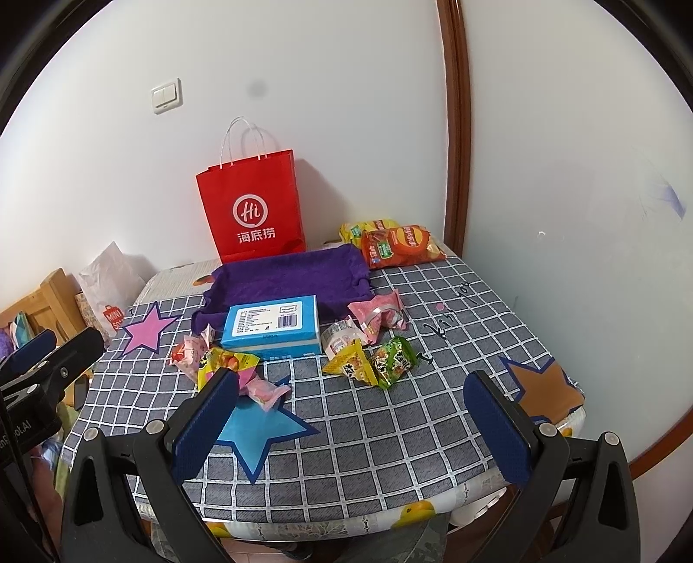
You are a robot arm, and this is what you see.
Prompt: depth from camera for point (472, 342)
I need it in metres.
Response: roughly 0.414 m

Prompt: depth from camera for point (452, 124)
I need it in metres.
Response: roughly 0.625 m

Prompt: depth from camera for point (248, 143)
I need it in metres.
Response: roughly 0.577 m

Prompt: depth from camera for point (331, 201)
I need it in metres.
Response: roughly 0.725 m

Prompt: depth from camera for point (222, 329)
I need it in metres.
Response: roughly 0.470 m

